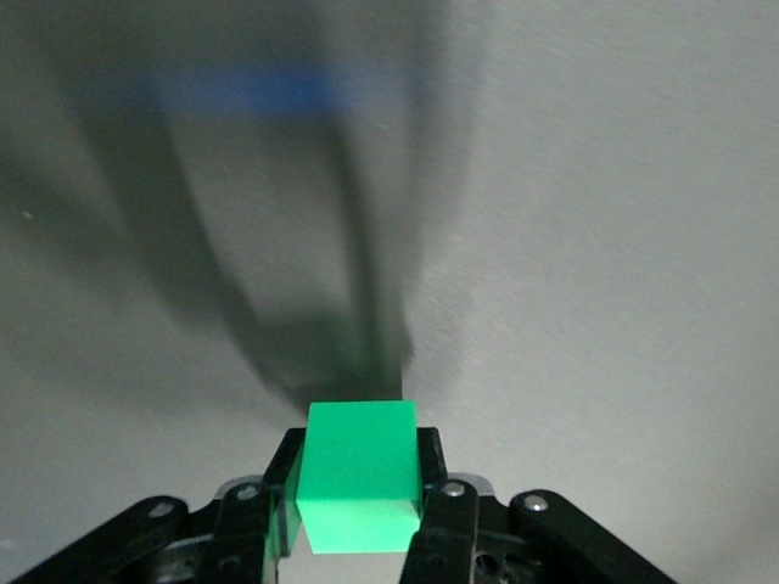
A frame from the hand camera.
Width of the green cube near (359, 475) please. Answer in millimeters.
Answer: 34mm
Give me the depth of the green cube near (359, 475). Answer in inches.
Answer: 5in
